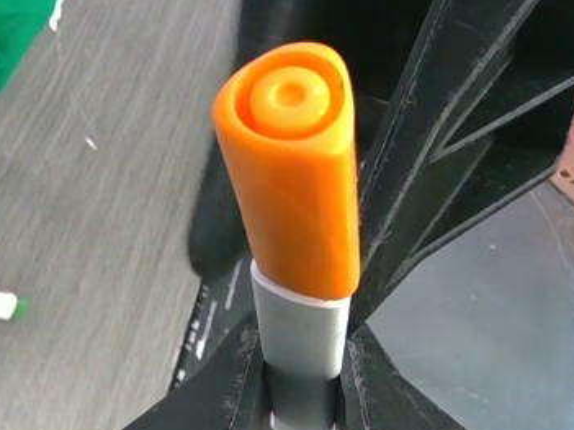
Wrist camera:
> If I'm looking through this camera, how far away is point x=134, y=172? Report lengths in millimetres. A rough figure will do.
437
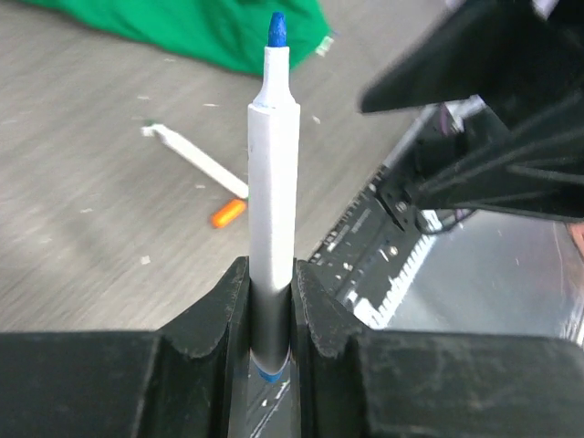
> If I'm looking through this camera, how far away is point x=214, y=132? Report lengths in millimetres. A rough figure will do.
353
